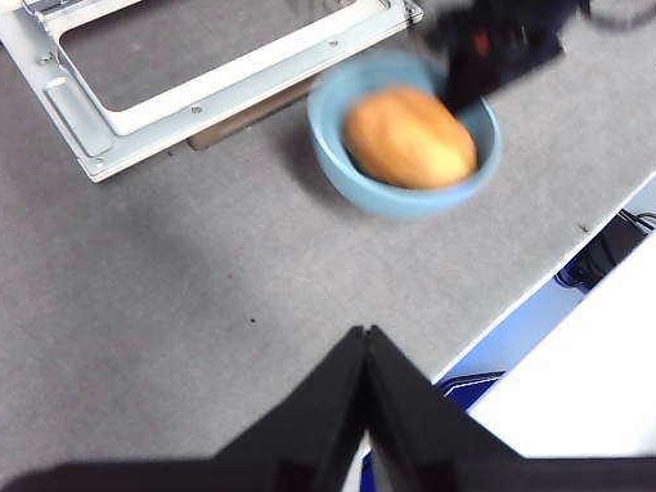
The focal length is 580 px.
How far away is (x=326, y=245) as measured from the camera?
0.44 m

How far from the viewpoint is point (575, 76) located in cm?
52.2

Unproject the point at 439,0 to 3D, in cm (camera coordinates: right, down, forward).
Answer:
(10.5, -23.2, 54.2)

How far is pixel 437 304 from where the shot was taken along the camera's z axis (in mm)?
426

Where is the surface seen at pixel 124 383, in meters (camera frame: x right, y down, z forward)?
(-0.131, 0.088, 0.390)

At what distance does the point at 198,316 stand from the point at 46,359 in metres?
0.10

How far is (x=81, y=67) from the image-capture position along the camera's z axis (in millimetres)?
479

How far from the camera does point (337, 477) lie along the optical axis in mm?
91

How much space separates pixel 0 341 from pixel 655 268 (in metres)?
0.48

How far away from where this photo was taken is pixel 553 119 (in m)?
0.50

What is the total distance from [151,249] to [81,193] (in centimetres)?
6.8

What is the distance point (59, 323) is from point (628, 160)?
463mm

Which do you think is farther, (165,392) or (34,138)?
(34,138)

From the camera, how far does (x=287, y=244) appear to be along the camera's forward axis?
43.5 centimetres

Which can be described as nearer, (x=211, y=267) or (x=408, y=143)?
(x=408, y=143)

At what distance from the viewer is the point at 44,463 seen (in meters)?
0.37

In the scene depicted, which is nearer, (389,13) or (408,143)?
(408,143)

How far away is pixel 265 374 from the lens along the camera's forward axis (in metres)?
0.40

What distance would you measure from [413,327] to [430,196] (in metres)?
0.10

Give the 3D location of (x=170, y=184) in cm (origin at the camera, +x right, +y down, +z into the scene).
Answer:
(-11.8, -4.6, 44.6)

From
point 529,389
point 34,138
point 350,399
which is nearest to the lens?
point 350,399

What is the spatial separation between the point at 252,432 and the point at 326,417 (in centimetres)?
1.1

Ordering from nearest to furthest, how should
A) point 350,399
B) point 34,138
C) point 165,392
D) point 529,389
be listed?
point 350,399 → point 165,392 → point 529,389 → point 34,138
